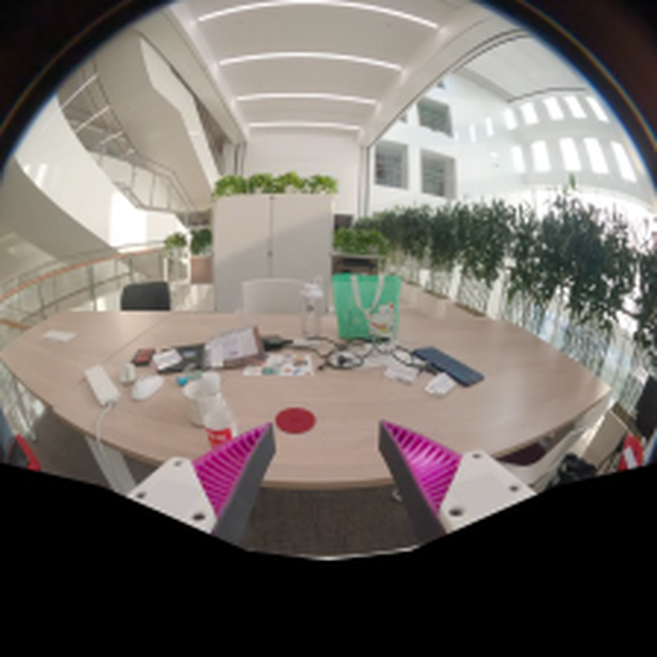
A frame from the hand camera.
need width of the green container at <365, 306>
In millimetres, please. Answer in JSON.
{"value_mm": 233}

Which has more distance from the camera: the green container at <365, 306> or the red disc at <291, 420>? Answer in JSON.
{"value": "green container"}

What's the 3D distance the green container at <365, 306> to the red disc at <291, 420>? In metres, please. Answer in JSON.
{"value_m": 0.556}

